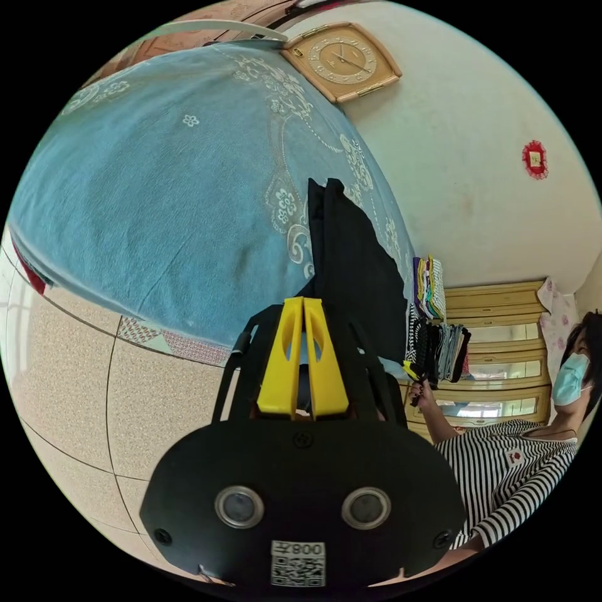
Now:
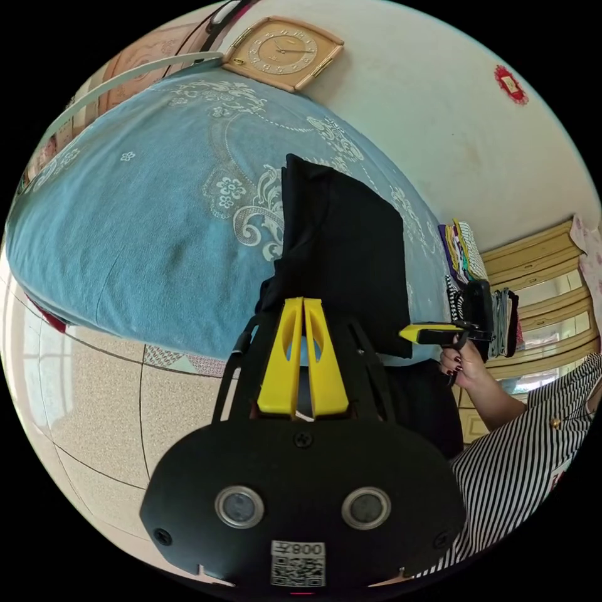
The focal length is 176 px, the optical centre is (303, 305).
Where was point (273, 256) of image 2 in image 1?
[309, 275]
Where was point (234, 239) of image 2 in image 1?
[286, 254]
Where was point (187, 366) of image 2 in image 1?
[162, 345]
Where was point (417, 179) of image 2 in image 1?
[409, 212]
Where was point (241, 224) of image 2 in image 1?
[291, 241]
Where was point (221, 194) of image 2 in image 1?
[280, 206]
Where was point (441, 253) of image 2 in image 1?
[411, 282]
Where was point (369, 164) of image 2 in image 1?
[376, 194]
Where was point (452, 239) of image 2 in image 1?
[423, 272]
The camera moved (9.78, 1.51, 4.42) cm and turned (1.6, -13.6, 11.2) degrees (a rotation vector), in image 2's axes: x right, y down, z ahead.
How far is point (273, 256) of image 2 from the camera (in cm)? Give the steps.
Same point in image 1: (309, 275)
Lens distortion: small
With the camera's turn undone = (309, 275) rotated by (-1.6, 13.6, -11.2) degrees = (346, 274)
Parallax in x = 346 − 273 = 73 px
Pixels from centre = 346 − 303 = 43 px
Depth = (focal length × move right − pixels from centre × move ahead) ÷ parallax = (176 × 9.78 − 43 × 4.42) ÷ 73 = (1721.28 − 190.06) ÷ 73 = 1531.22 ÷ 73 = 21.0 cm
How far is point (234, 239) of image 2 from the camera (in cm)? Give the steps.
Same point in image 1: (286, 254)
Lens distortion: too large to triangulate
Depth ≈ 18.1 cm
